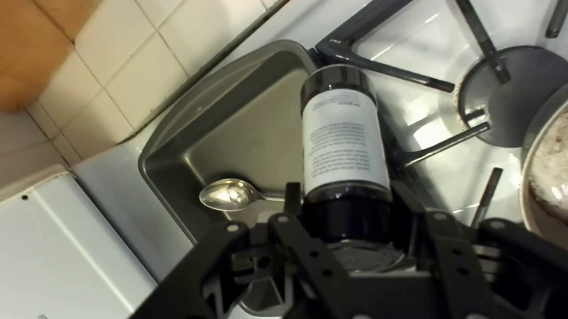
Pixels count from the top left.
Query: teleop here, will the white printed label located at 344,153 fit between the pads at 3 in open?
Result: yes
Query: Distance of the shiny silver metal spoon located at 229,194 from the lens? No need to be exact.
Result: 35 cm
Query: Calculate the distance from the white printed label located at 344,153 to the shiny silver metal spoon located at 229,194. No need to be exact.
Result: 22 cm
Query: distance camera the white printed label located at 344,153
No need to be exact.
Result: 15 cm
